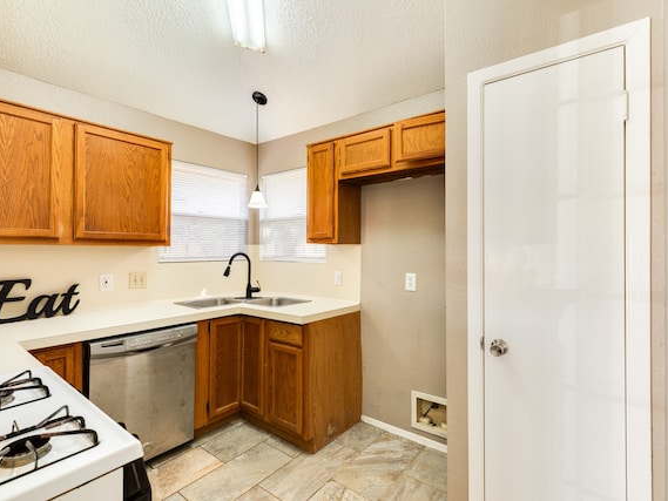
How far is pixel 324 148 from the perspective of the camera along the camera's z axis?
2555mm

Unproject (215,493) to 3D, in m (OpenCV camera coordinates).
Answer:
(-0.65, 1.34, 1.83)

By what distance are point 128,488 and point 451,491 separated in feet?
4.40

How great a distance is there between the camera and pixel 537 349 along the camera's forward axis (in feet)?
4.21

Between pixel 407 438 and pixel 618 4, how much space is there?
8.48ft

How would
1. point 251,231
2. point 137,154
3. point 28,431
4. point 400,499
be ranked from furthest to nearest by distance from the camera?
1. point 251,231
2. point 137,154
3. point 400,499
4. point 28,431

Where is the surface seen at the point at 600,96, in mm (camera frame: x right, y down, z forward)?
(942, -543, 1168)

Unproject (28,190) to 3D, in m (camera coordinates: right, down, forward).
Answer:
(-1.68, -0.33, 1.83)

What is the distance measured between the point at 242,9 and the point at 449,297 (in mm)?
2059

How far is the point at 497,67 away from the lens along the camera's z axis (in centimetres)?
137

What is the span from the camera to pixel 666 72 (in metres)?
1.00

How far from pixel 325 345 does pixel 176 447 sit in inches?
46.7

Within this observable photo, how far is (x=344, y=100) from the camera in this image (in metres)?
2.59

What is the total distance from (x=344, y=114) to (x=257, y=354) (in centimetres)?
201

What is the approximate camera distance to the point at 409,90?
234 centimetres

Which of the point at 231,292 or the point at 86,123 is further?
the point at 231,292

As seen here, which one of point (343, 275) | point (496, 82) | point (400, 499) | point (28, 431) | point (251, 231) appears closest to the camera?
point (28, 431)

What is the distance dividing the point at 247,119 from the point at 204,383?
226cm

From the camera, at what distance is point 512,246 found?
133 centimetres

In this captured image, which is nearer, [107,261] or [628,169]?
[628,169]

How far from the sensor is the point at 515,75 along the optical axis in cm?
133

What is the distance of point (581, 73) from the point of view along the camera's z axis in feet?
3.94
